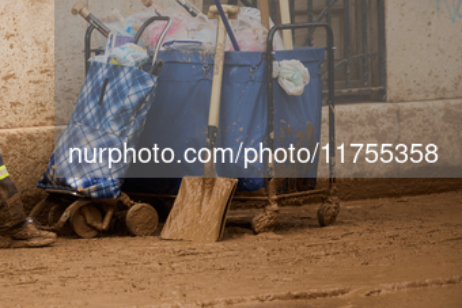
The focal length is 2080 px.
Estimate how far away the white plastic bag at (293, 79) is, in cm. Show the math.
Edges: (272, 77), (310, 77)
Physical size ~ 20.3 cm
Size in pixels = 310 - 272 = 38 px
Depth = focal length * physical size / size in pixels = 2080 * 20.3 / 38 = 1111.2 cm
